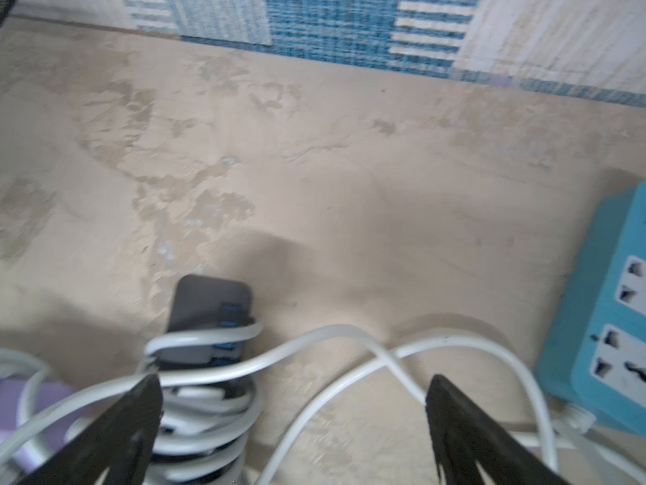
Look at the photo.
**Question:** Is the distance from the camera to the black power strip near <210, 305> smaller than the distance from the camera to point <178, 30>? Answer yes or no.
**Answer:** Yes

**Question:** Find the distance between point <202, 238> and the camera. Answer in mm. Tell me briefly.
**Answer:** 245 millimeters.

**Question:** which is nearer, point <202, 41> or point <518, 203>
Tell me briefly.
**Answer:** point <518, 203>

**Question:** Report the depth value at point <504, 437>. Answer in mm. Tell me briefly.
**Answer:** Somewhere near 74 millimeters.

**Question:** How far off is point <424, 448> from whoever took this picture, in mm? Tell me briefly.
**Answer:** Approximately 196 millimeters.

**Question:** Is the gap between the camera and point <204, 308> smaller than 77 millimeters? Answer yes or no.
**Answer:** No

